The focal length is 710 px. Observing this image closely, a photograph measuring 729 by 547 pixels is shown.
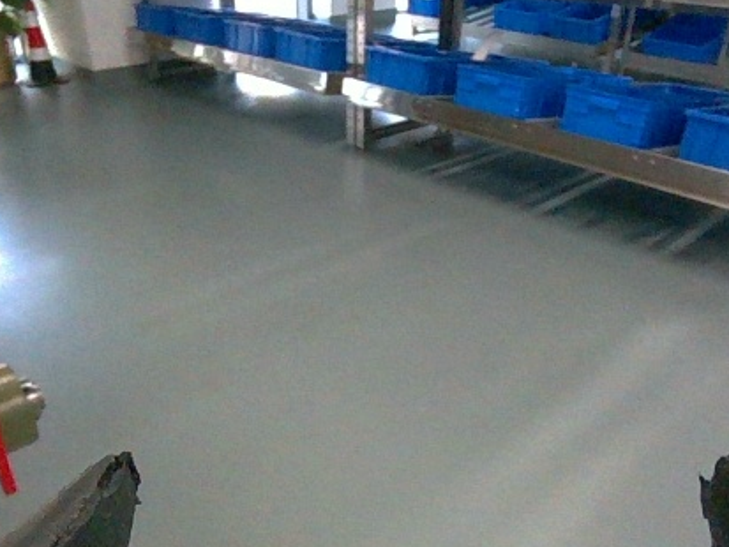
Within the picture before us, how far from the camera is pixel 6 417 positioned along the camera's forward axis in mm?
489

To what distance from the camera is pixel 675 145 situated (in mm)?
2489

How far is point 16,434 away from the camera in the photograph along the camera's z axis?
49.6 centimetres

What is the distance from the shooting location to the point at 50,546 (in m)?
0.07
